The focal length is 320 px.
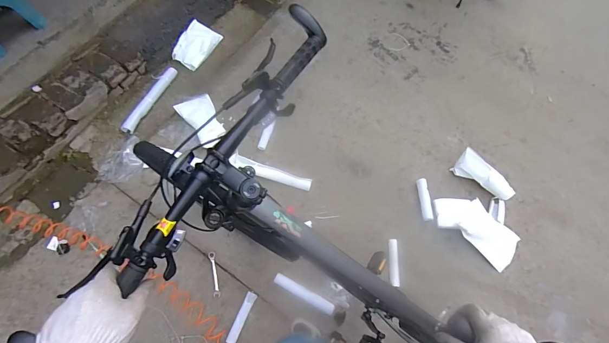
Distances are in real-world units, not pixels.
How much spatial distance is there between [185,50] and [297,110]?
30.19 inches

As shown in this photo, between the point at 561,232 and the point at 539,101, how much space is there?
0.799 m

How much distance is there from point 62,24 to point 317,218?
5.311 ft

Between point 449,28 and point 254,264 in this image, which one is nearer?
point 254,264

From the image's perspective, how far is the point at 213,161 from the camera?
50.3cm

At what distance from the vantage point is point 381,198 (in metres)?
1.546

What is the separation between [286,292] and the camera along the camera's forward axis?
1364mm

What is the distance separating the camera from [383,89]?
1850 millimetres

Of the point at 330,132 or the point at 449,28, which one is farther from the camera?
the point at 449,28

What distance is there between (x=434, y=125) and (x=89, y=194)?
1.797 metres

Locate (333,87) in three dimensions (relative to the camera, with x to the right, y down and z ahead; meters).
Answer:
(0.167, -0.484, 1.823)

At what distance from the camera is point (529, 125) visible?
1.786 m

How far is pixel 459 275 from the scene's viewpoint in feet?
4.682

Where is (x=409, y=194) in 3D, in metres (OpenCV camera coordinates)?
(0.512, 0.110, 1.550)

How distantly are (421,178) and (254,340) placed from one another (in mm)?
1073

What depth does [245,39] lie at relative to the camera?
1.950m

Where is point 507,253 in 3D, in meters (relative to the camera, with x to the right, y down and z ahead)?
(0.935, 0.376, 1.461)

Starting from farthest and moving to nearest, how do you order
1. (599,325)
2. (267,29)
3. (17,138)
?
(267,29) → (17,138) → (599,325)

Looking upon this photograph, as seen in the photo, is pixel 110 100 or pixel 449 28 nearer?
pixel 110 100

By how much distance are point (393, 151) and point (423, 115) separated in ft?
0.958

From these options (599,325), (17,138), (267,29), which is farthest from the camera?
(267,29)

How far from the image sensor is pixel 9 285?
1.338 m

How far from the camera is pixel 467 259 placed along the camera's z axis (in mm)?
1442
